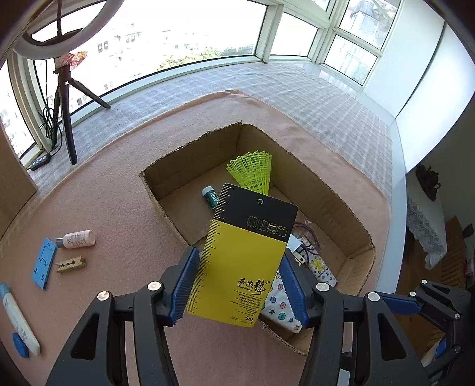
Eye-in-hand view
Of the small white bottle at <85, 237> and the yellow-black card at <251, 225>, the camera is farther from the small white bottle.
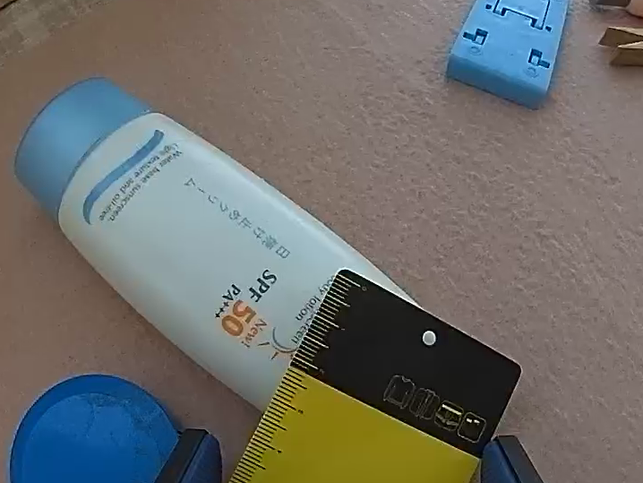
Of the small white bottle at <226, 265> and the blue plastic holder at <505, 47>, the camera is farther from the blue plastic holder.
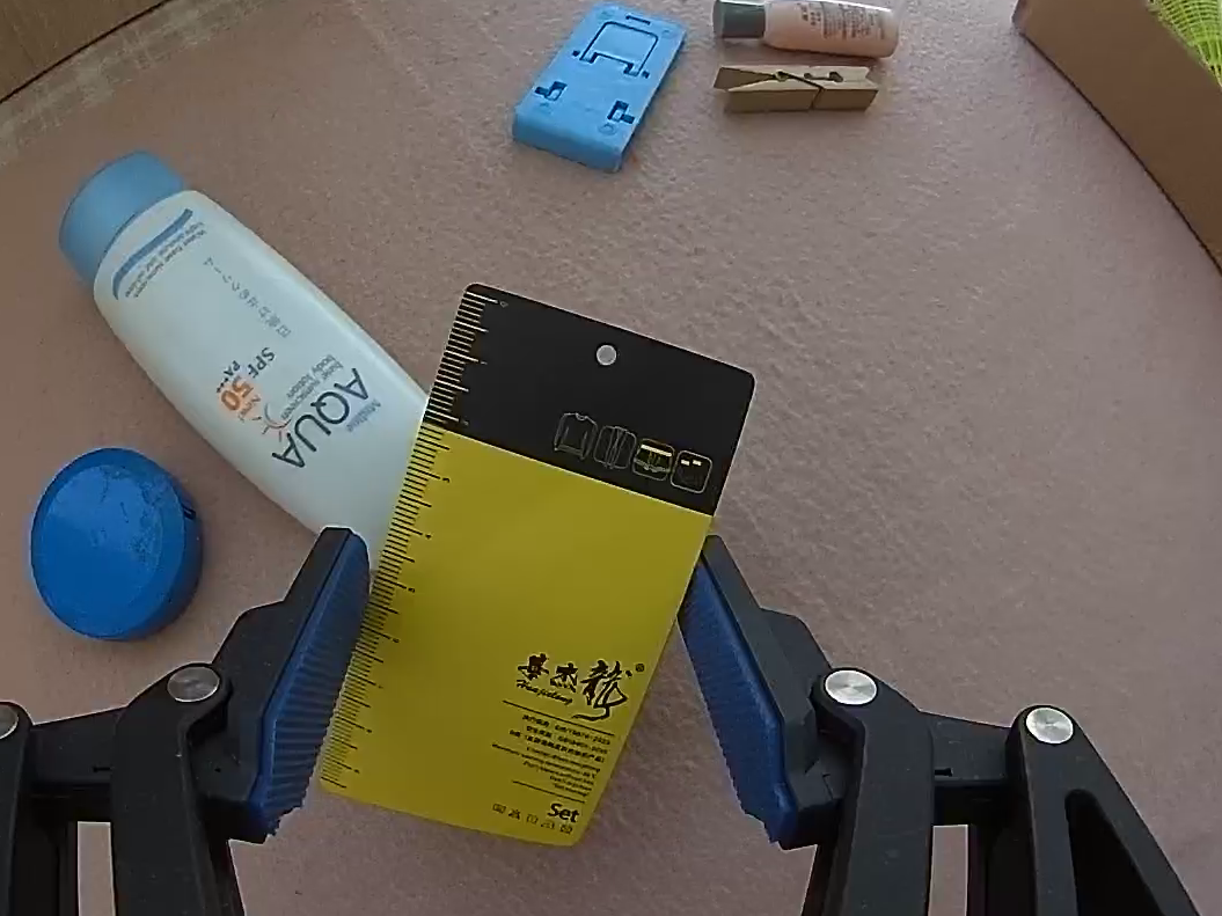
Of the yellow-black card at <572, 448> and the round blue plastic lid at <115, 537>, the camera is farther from the round blue plastic lid.
